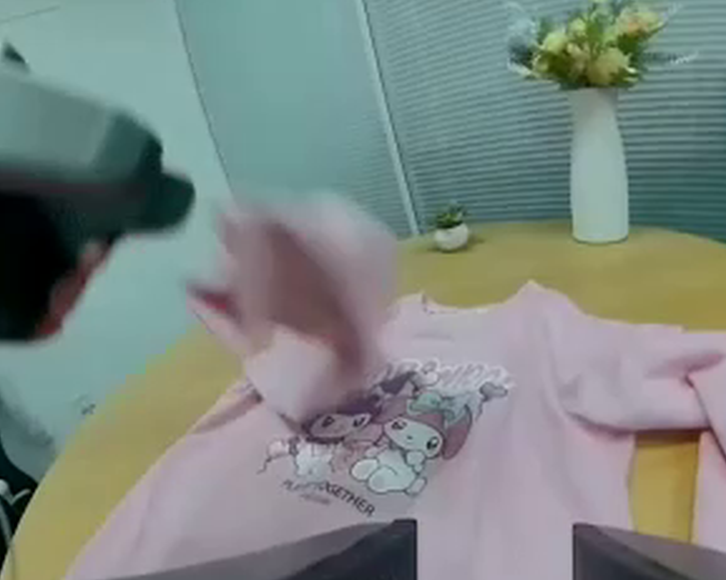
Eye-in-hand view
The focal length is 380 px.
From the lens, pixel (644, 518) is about 14.0 cm away.
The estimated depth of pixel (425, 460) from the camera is 24.0 cm.
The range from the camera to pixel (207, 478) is 30.6 cm.
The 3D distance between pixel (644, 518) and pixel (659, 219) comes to 99.0 cm.
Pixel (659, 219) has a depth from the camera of 81.6 cm.
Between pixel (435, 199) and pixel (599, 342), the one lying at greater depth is pixel (435, 199).
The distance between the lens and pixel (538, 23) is 44.3 cm.
